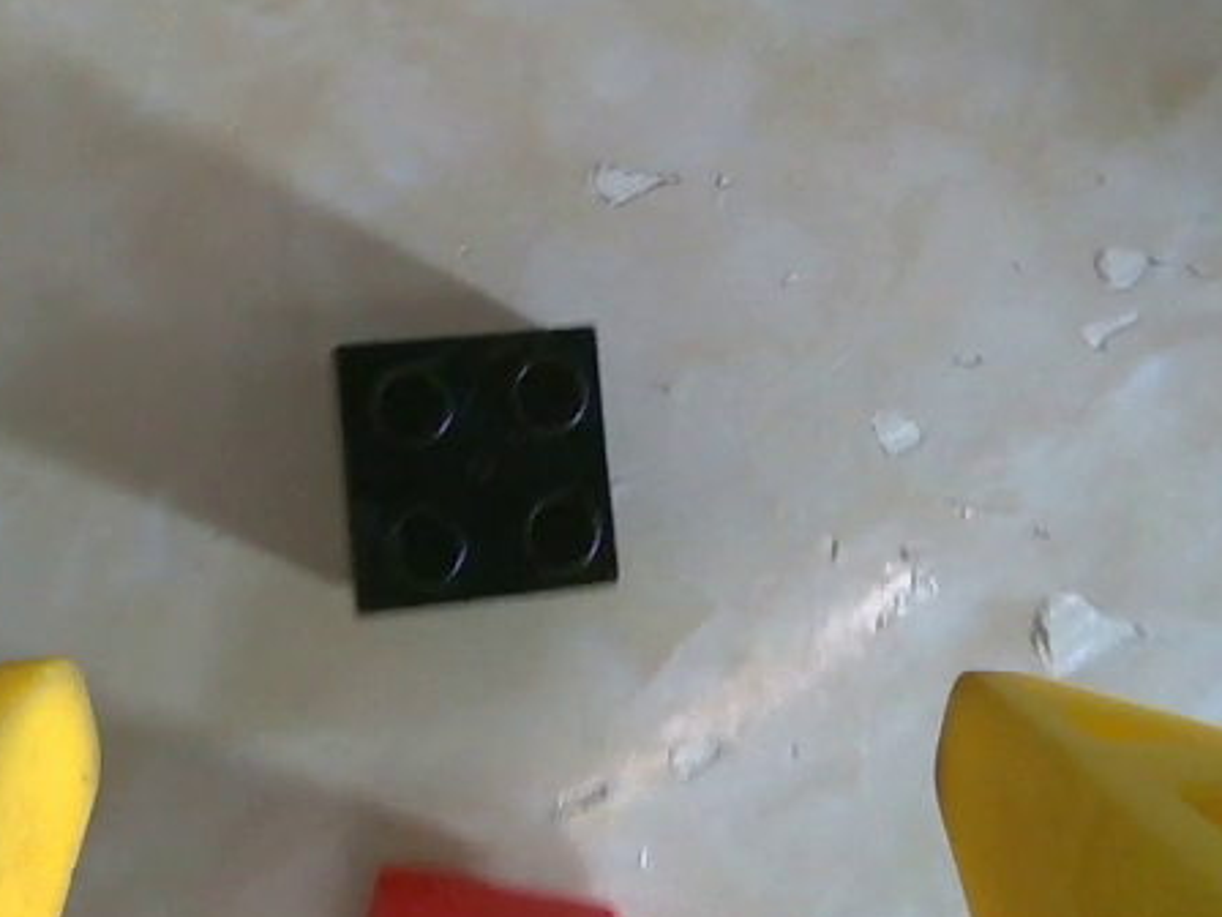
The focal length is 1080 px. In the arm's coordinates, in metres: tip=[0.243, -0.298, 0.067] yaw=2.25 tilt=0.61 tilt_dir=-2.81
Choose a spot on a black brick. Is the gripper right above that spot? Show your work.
Black brick: pixel (475, 465)
Where the gripper would land: (427, 628)
Gap right in the picture ≈ 0.003 m
Gap up in the picture ≈ 0.022 m
Picture right, in the arm's axes = (cos(yaw), sin(yaw)) = (cos(2.25), sin(2.25)) = (-0.628, 0.778)
Picture up, in the arm's axes = (-sin(yaw), cos(yaw)) = (-0.778, -0.628)
Move = gap right · picture right + gap up · picture up = 0.003 · (-0.628, 0.778) + 0.022 · (-0.778, -0.628) = (-0.019, -0.011) m
New position = tip + move = (0.243, -0.298) + (-0.019, -0.011) = (0.224, -0.309) m
Distance to move = √((-0.019)² + (-0.011)²) = 0.022 m
Lined up (within 0.02 m)? 0.022 ≥ 0.02, so no
